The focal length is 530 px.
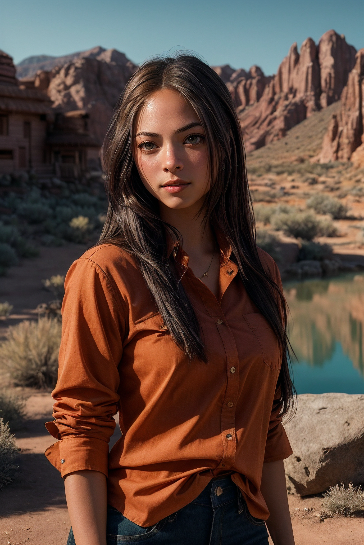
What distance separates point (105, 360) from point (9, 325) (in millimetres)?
7668

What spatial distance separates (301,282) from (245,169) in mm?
12507

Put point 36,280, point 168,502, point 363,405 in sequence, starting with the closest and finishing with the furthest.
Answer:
point 168,502
point 363,405
point 36,280

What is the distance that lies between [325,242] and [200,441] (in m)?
17.9

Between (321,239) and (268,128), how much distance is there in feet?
206

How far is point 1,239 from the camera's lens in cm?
1422

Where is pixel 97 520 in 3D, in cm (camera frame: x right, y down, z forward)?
(-22, 65, 139)

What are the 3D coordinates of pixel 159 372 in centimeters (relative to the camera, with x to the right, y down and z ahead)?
(-6, 27, 145)

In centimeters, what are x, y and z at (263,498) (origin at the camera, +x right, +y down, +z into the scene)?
(27, 75, 175)

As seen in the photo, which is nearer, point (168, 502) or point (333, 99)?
point (168, 502)

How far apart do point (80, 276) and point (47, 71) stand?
48628 millimetres

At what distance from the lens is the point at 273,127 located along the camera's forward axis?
78.5 meters

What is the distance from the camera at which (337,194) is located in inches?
1207

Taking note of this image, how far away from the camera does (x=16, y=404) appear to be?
5.19m

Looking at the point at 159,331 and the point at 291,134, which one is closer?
the point at 159,331

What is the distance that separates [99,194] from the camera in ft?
84.7

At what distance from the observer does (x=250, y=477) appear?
1568mm

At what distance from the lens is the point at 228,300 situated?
5.69ft

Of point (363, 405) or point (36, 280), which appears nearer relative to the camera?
point (363, 405)

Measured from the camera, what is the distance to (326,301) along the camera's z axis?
11.7 metres

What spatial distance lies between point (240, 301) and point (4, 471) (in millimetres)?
3062

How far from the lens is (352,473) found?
12.7 feet

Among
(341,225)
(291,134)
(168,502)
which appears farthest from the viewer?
(291,134)
